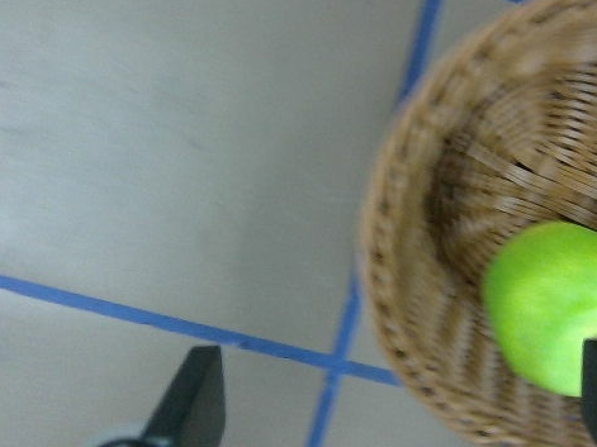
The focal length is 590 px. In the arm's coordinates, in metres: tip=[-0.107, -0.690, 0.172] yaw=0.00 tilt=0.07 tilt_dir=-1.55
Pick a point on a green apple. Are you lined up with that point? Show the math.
Green apple: pixel (568, 307)
Going straight down, the gripper lands at: (381, 230)
Offset right in the image ≈ 0.086 m
Offset up in the image ≈ -0.041 m
Image right, in the arm's axes = (cos(yaw), sin(yaw)) = (cos(0.00), sin(0.00)) = (1.000, 0.000)
Image up, in the arm's axes = (-sin(yaw), cos(yaw)) = (0.000, 1.000)
Move = offset right · image right + offset up · image up = 0.086 · (1.000, 0.000) + (-0.041) · (0.000, 1.000) = (0.086, -0.041) m
Goal = tip + move = (-0.107, -0.690) + (0.086, -0.041) = (-0.021, -0.731) m
Length of the move = √(0.086² + (-0.041)²) = 0.095 m
Lined up (within 0.02 m)? 0.095 ≥ 0.02, so no
